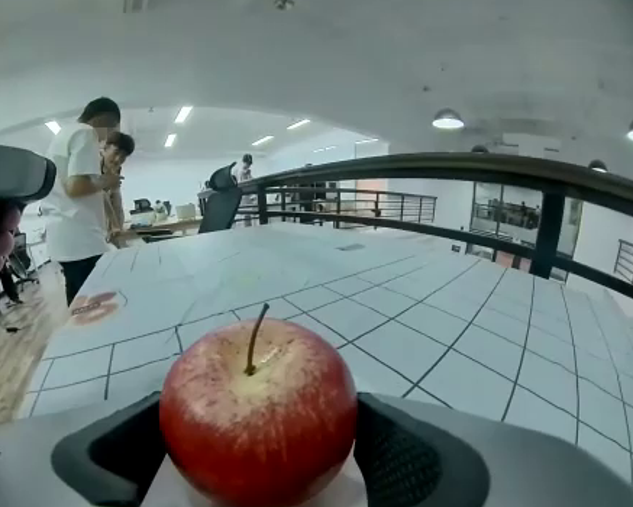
how far apart the red apple at (258, 413) and the spot at pixel (443, 155)
(Unit: mm) Answer in JSON.
=> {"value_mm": 780}
how far apart the spot at pixel (372, 165) and the spot at pixel (257, 417)
(Unit: mm) Answer in JSON.
=> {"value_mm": 872}
how far apart the spot at pixel (425, 231) and the spot at pixel (222, 277)
(Unit: mm) Answer in JSON.
=> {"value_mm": 672}
